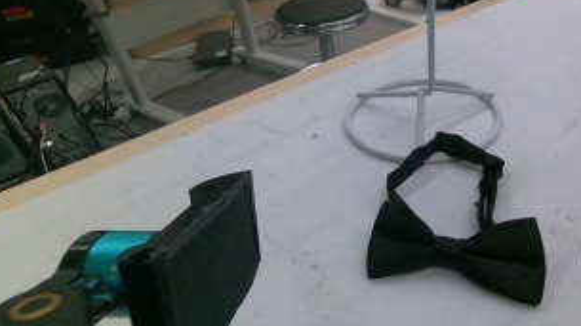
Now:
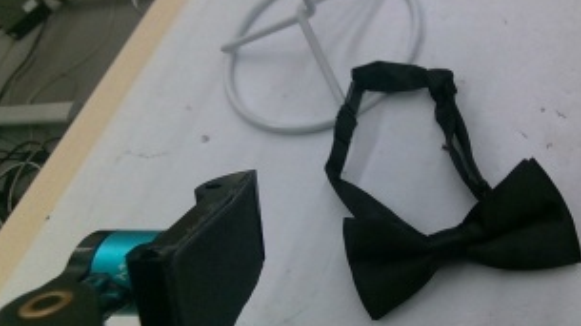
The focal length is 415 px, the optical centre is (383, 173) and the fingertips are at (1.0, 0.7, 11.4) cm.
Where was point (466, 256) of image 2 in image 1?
[458, 260]
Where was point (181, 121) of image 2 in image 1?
[305, 121]
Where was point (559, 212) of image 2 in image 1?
[537, 263]
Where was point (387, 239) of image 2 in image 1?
[406, 225]
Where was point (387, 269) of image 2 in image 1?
[395, 245]
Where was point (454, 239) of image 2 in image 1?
[455, 244]
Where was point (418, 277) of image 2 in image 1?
[415, 261]
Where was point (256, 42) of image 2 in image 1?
[382, 99]
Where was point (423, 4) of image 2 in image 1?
[505, 125]
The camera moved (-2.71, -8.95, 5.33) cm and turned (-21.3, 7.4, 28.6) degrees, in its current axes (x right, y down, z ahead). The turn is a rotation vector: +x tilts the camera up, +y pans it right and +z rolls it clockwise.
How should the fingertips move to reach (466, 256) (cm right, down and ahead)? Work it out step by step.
Same point in image 1: (458, 260)
Lens distortion: small
Without the rotation = (458, 260) rotated by (21.3, -7.4, -28.6) degrees = (399, 77)
Shift in y = 77 − 256 = -179 px
Pixels from centre = 77 − 173 = -96 px
Depth = (focal length × move down − pixels from centre × move ahead) ÷ shift = (415 × (-8.95) − (-96) × 5.33) ÷ (-179) = (-3714.25 − (-511.68)) ÷ (-179) = -3202.57 ÷ (-179) = 17.9 cm
Right of the camera = (x − centre x) × depth ÷ focal length = (466 − 383) × 17.9 ÷ 415 = 3.6 cm
Down from the camera = (y − centre y) × depth ÷ focal length = (256 − 173) × 17.9 ÷ 415 = 3.6 cm
Offset = (right, down, depth) − fingertips = (3.6, 3.6, 17.9) − (1.0, 0.7, 11.4) = (2.6, 2.9, 6.5) cm
Between the fingers? no
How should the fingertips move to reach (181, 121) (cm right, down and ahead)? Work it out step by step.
Same point in image 1: (305, 121)
Lens distortion: small
Without the rotation = (305, 121) rotated by (21.3, -7.4, -28.6) degrees = (179, 18)
Shift in y = 18 − 121 = -103 px
Pixels from centre = 18 − 173 = -155 px
Depth = (focal length × move down − pixels from centre × move ahead) ÷ shift = (415 × (-8.95) − (-155) × 5.33) ÷ (-103) = (-3714.25 − (-826.15)) ÷ (-103) = -2888.1 ÷ (-103) = 28.0 cm
Right of the camera = (x − centre x) × depth ÷ focal length = (181 − 383) × 28.0 ÷ 415 = -13.6 cm
Down from the camera = (y − centre y) × depth ÷ focal length = (121 − 173) × 28.0 ÷ 415 = -3.5 cm
Offset = (right, down, depth) − fingertips = (-13.6, -3.5, 28.0) − (1.0, 0.7, 11.4) = (-14.6, -4.2, 16.6) cm
Between the fingers? no
